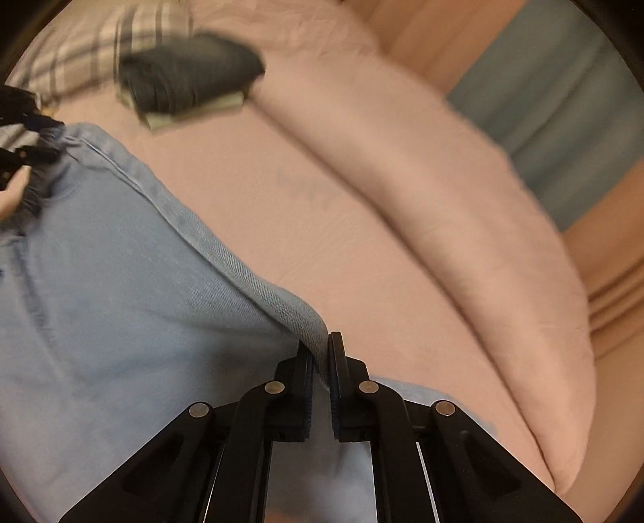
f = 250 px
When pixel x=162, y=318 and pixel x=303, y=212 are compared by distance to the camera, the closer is pixel x=162, y=318.
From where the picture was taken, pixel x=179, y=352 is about 3.6 in away.
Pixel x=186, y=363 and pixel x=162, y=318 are 0.9 in apart.
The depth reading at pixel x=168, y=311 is 3.8 in.
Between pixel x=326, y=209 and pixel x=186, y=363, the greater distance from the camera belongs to pixel x=326, y=209.
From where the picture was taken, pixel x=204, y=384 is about 3.5 in away.
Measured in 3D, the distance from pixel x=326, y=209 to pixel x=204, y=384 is 7.5 in.
